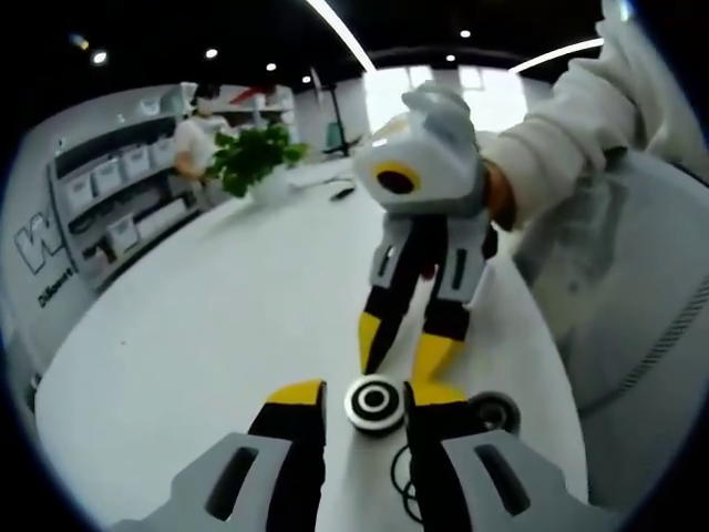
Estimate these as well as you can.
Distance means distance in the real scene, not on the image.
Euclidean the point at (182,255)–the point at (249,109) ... 316.4 cm.
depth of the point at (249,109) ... 246.0 cm.
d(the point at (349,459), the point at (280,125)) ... 85.7 cm.
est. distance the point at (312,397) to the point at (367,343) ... 7.9 cm.
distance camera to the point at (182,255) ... 52.3 cm.
